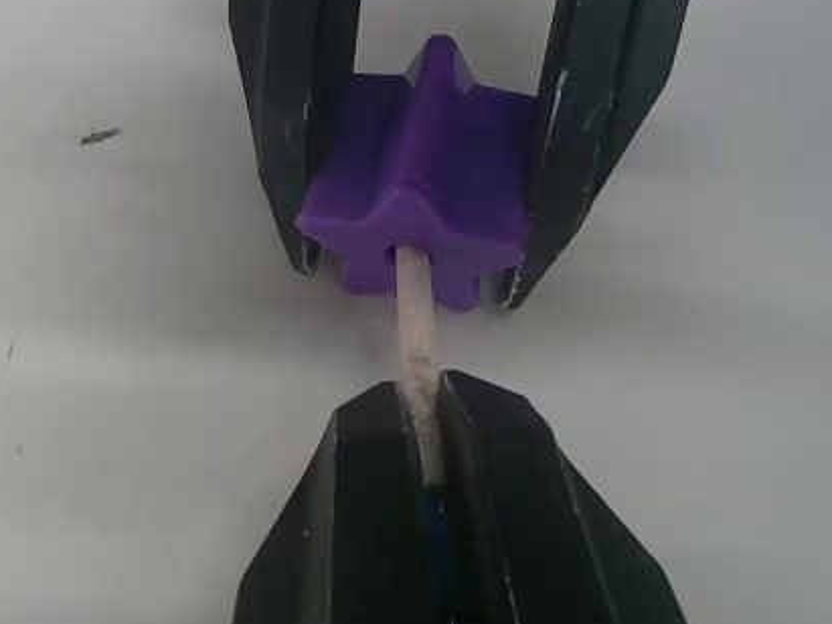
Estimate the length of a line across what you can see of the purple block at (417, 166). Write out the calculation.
Physical span ≈ 2.9 cm
Edge pixels: (329, 151), (526, 186)
Span in pixels = sqrt((526 - 329)^2 + (186 - 151)^2) = 200 px
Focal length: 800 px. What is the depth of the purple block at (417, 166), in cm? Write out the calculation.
Distance from the camera = focal length * physical span / span in pixels = 800 * 2.9 / 200 = 11.6 cm
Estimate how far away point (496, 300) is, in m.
0.131
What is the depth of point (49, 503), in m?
0.115
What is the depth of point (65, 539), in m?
0.112
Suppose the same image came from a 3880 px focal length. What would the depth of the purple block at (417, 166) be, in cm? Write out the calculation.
Distance from the camera = focal length * physical span / span in pixels = 3880 * 2.9 / 200 = 56.3 cm
